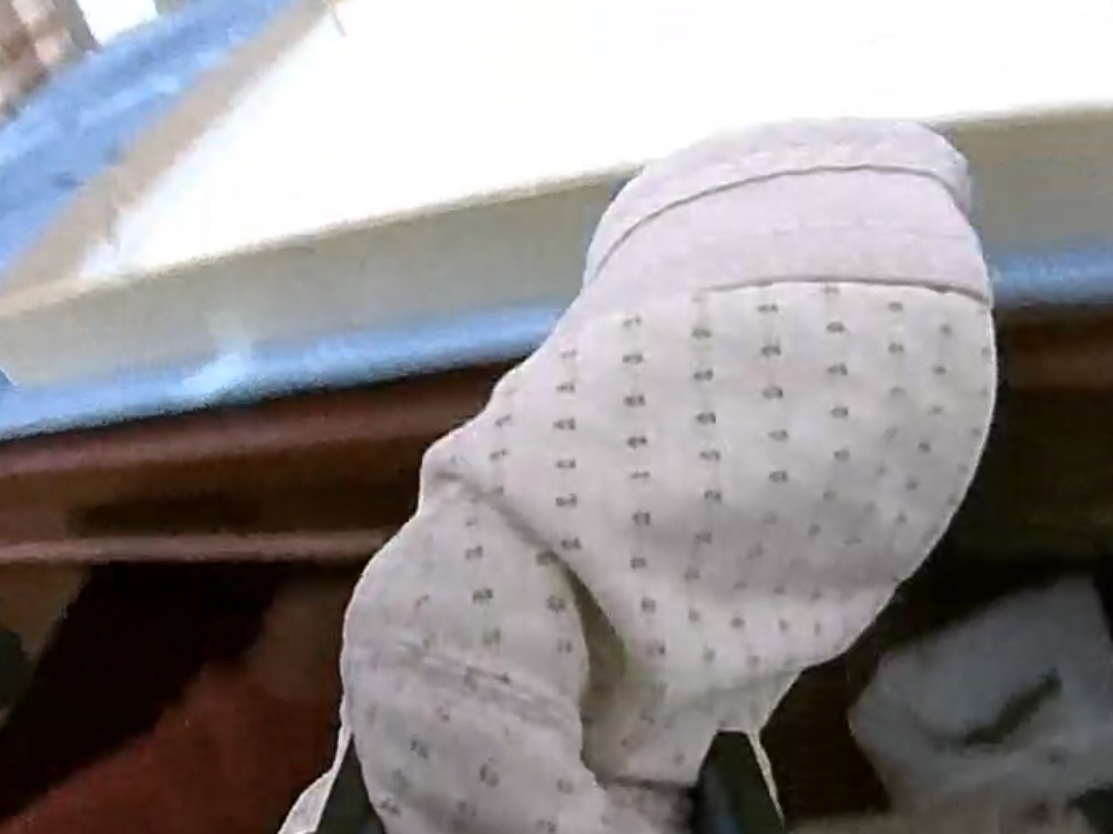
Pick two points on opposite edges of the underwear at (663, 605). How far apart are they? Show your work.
Actual span ≈ 4.8 cm
Opposite edges: (416, 505), (815, 667)
Span in the image = √((815 − 416)² + (667 − 505)²) = 431 px
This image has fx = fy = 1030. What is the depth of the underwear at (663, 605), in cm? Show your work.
Distance = focal length × actual span / span in the image = 1030 × 4.8 / 431 = 11.5 cm
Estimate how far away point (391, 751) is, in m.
0.101
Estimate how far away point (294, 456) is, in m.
0.235
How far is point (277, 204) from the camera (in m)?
0.326
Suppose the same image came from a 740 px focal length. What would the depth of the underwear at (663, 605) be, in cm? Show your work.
Distance = focal length × actual span / span in the image = 740 × 4.8 / 431 = 8.2 cm
